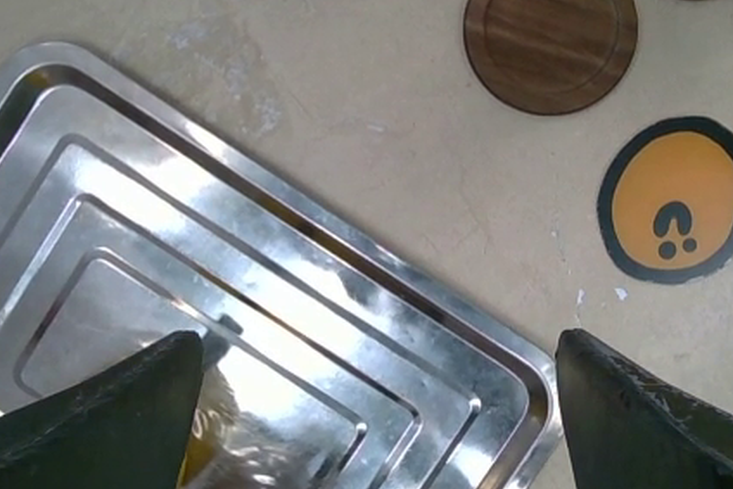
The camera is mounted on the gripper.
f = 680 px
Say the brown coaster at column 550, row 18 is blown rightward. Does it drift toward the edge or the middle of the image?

The edge.

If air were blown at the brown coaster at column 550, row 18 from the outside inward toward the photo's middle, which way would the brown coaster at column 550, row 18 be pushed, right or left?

Left.

